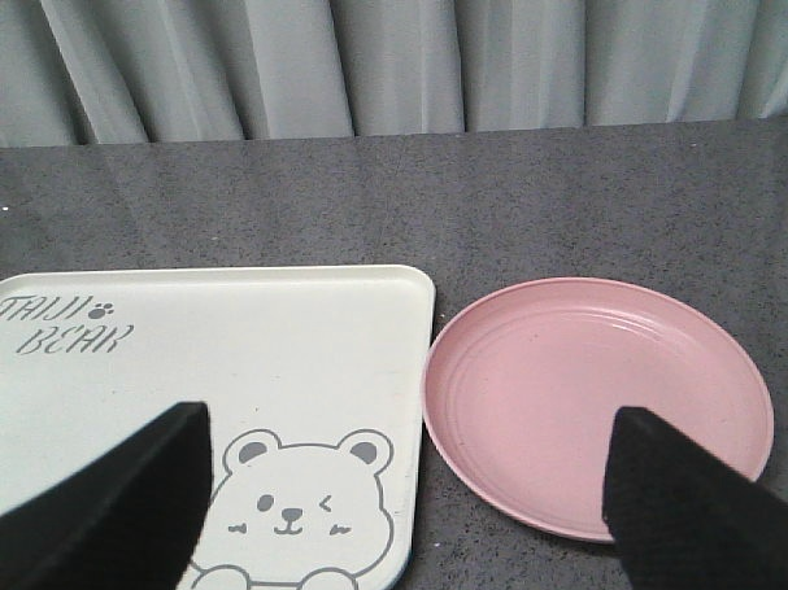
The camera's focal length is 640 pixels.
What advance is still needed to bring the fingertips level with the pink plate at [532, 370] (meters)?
0.274 meters.
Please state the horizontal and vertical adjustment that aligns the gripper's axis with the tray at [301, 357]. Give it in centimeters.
Left: 7.6 centimeters, then down: 13.6 centimeters.
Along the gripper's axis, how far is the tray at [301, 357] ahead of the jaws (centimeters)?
30.7 centimeters.
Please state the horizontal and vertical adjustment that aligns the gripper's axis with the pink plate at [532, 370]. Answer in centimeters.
Right: 8.1 centimeters, then down: 13.0 centimeters.
